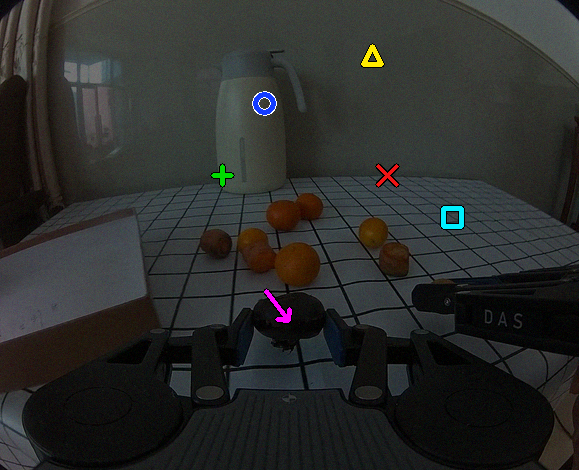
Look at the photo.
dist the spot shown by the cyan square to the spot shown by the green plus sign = 16.1 in
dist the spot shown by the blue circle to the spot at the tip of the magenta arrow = 16.0 in
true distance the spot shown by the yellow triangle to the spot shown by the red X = 12.2 in
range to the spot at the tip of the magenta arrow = 5.2 in
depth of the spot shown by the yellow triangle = 19.4 in
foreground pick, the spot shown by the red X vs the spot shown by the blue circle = the spot shown by the blue circle
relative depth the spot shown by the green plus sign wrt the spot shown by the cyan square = 4.1 in
